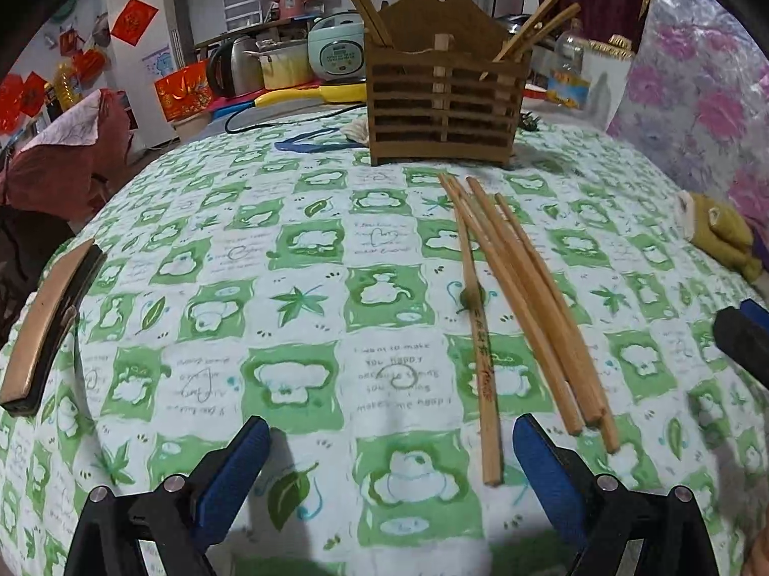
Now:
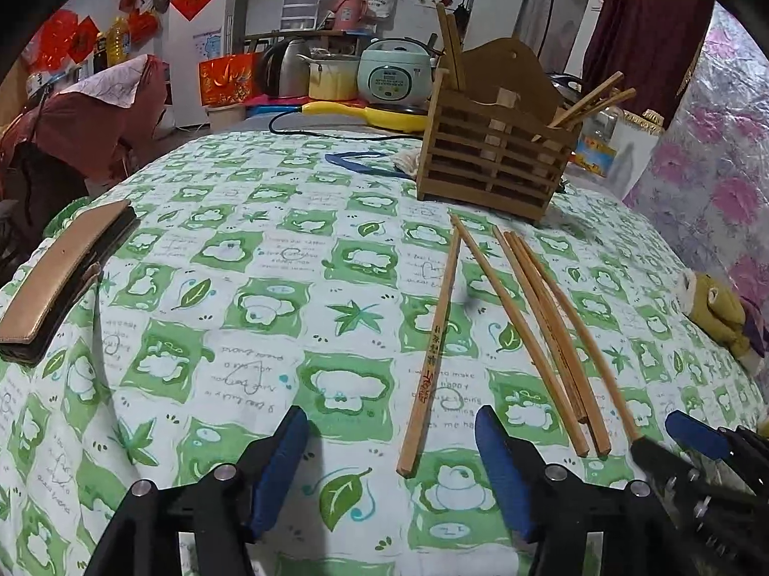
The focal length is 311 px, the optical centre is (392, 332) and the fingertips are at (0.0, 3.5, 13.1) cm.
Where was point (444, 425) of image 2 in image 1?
[395, 406]
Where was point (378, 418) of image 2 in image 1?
[326, 407]
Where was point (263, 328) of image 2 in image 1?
[211, 334]
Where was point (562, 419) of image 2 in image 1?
[544, 381]
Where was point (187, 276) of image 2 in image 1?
[146, 299]
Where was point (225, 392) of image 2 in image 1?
[182, 405]
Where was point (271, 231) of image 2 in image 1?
[219, 234]
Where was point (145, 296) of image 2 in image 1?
[113, 327]
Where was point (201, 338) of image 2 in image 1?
[159, 356]
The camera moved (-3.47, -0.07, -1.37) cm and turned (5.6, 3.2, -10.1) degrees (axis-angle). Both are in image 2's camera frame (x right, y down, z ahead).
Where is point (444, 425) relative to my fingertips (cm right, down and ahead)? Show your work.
Same point in image 1: (395, 406)
Lens distortion: small
With the camera's turn undone = (395, 406) rotated by (-5.6, -3.2, 10.1) degrees = (361, 437)
Shift in x = 361 - 444 = -83 px
Pixels from centre = 361 - 392 = -31 px
Depth = (focal length × move right - pixels from centre × move ahead) / shift = (311 × (-3.47) - (-31) × (-1.37)) / (-83) = (-1079.17 - 42.47) / (-83) = -1121.64 / (-83) = 13.5 cm
Right of the camera ≈ 2.3 cm
Down from the camera ≈ 4.2 cm
From the fingertips = (right, down, depth) - fingertips = (2.3, 4.2, 13.5) - (0.0, 3.5, 13.1) = (2.3, 0.7, 0.4) cm
Would the fingertips close on that exact spot? maybe
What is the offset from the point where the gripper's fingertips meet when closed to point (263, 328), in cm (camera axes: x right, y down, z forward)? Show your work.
Same point in image 1: (211, 334)
Lens distortion: too large to triangulate
Depth ≈ 14.8 cm
Right of the camera ≈ -6.6 cm
Down from the camera ≈ -0.2 cm
From the fingertips = (right, down, depth) - fingertips = (-6.6, -0.2, 14.8) - (0.0, 3.5, 13.1) = (-6.6, -3.7, 1.7) cm
Would the fingertips close on that exact spot? no
